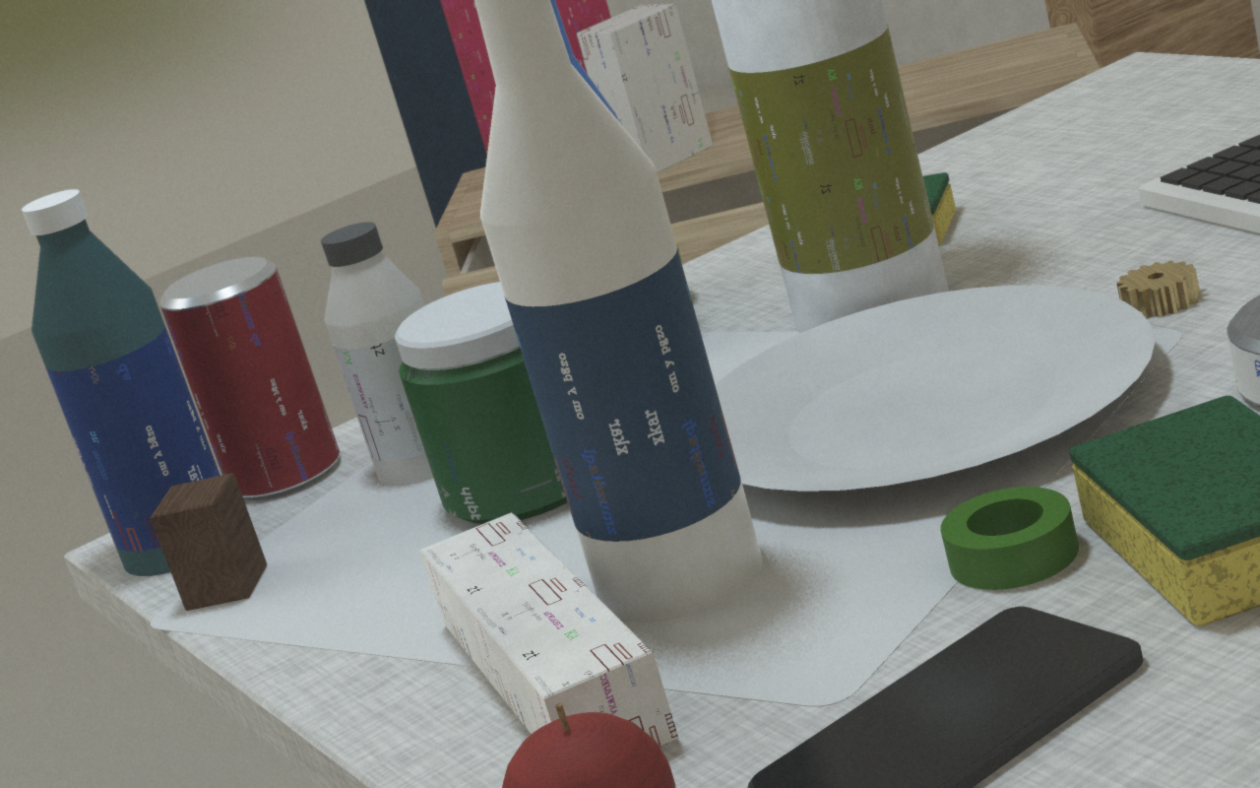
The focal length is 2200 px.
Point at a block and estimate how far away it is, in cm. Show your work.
Pixel: (209, 542)
Edge pixels: (187, 482), (230, 601)
Span in pixels = sqrt((230 - 187)^2 + (601 - 482)^2) = 127 px
True span ≈ 6.3 cm
Distance from the camera = focal length * true span / span in pixels = 2200 * 6.3 / 127 = 109.1 cm
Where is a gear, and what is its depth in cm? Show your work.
Pixel: (1160, 288)
Edge pixels: (1119, 298), (1197, 280)
Span in pixels = sqrt((1197 - 1119)^2 + (298 - 280)^2) = 80 px
True span ≈ 4.0 cm
Distance from the camera = focal length * true span / span in pixels = 2200 * 4.0 / 80 = 110.0 cm
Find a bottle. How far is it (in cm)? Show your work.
Pixel: (372, 348)
Edge pixels: (369, 221), (383, 483)
Span in pixels = sqrt((383 - 369)^2 + (483 - 221)^2) = 262 px
True span ≈ 14.3 cm
Distance from the camera = focal length * true span / span in pixels = 2200 * 14.3 / 262 = 120.1 cm
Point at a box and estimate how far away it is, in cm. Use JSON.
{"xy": [542, 630], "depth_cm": 87.9}
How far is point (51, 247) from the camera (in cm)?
111.0
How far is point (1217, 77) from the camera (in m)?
1.468
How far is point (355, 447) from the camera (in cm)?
125.4
